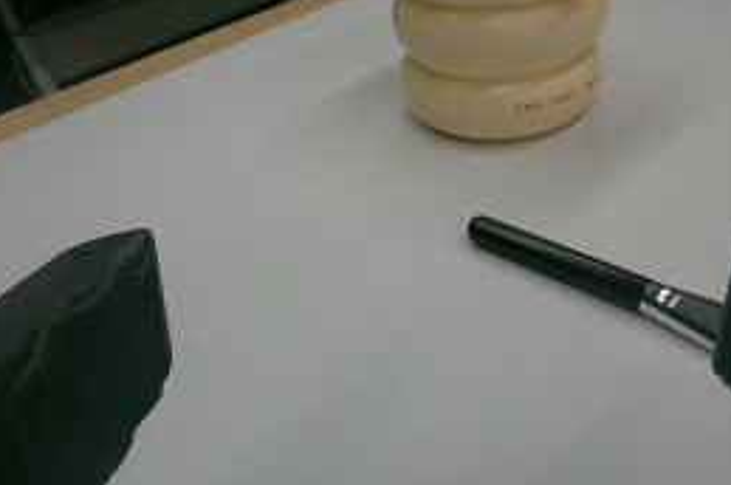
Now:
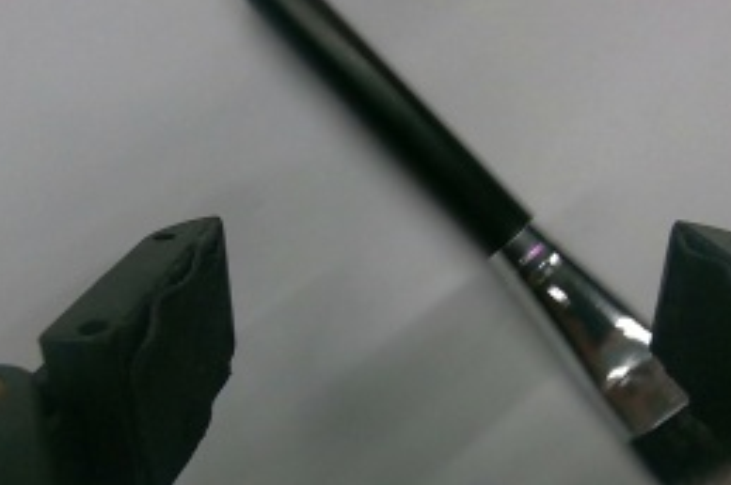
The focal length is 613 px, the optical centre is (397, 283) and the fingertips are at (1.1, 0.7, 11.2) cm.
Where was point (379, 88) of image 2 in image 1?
[557, 252]
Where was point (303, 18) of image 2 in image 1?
[505, 235]
